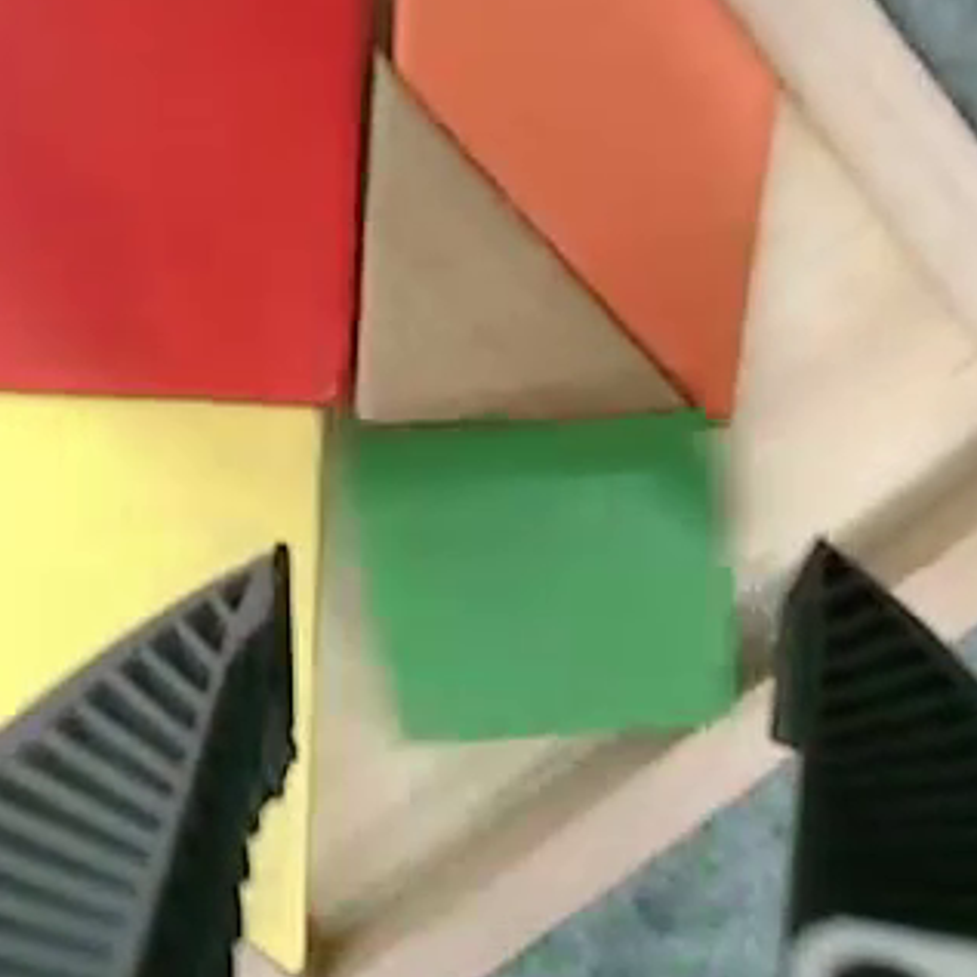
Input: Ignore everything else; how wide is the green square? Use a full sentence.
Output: The real width of the green square is roughly 3.7 cm.
